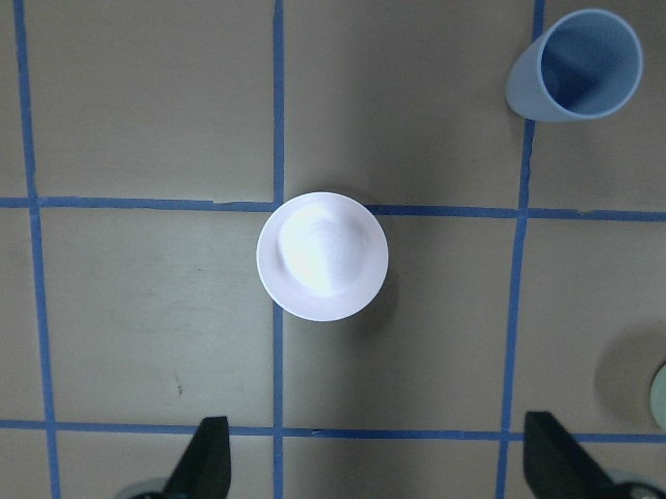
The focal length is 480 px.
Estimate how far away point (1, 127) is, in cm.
46.4
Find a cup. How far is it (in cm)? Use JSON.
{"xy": [579, 72], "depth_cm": 42.6}
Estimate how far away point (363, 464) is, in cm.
51.9
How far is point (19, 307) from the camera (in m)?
0.491
